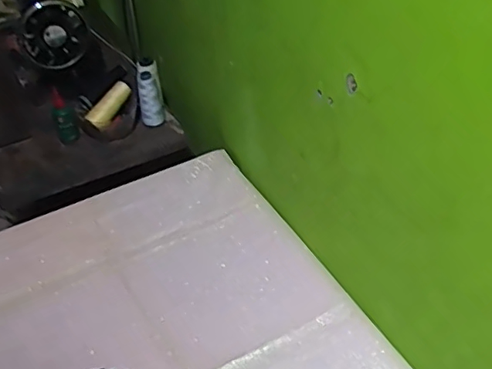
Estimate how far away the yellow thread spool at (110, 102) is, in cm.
114.3
